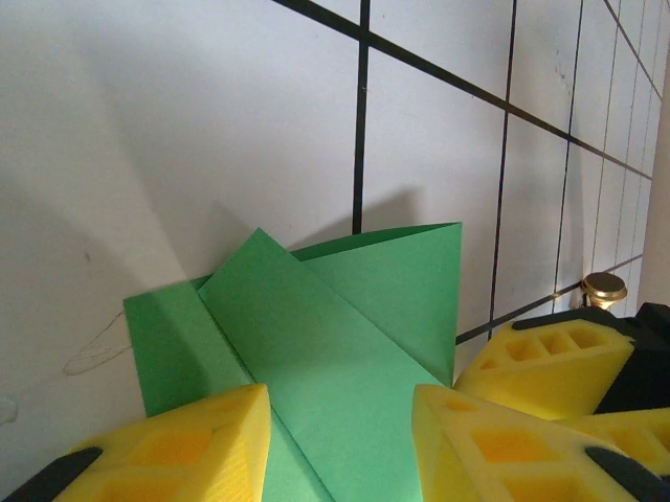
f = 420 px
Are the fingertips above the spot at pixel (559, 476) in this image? yes
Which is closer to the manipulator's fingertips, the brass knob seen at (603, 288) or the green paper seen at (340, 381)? the green paper
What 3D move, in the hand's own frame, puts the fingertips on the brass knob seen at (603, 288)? 19.4 cm right; 8.3 cm down; 18.9 cm forward
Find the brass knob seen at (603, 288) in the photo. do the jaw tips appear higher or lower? lower
